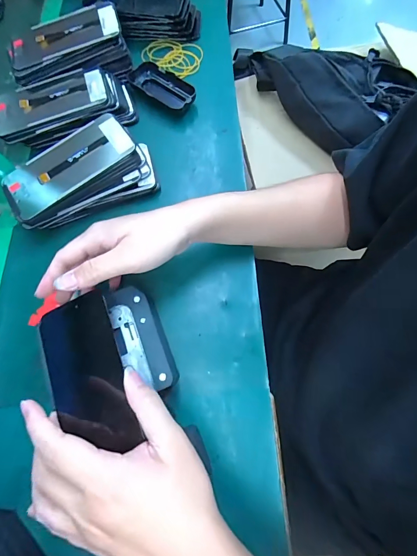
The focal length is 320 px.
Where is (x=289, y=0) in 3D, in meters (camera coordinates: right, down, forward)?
(0.409, -1.393, 1.366)

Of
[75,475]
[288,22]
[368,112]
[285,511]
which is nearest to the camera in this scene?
[75,475]

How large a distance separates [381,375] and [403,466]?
0.260 feet

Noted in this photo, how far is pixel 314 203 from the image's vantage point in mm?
360

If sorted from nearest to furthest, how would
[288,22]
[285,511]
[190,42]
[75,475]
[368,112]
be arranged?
[75,475] < [285,511] < [368,112] < [190,42] < [288,22]

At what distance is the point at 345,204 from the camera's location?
1.213 feet

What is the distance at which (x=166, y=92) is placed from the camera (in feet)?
1.496

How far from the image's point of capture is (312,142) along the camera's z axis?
482mm

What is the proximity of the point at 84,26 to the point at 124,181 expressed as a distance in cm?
24.1

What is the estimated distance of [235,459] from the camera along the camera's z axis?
34.8 centimetres

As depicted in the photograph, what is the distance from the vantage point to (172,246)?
290 millimetres

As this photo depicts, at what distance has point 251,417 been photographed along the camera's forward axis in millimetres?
355

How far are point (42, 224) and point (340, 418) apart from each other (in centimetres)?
40.3

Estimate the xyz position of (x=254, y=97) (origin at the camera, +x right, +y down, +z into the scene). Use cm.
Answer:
(7.9, -31.2, 49.8)

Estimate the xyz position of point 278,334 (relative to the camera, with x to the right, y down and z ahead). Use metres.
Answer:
(0.101, 0.075, 0.486)

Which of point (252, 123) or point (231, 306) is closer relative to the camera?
point (231, 306)

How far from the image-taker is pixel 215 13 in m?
0.526

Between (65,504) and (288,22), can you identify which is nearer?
(65,504)

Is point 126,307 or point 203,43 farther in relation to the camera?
point 203,43

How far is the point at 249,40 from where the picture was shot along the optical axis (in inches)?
57.01

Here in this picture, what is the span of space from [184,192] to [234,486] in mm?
324

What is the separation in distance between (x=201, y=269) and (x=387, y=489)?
282 millimetres

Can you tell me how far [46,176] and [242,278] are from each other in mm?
264
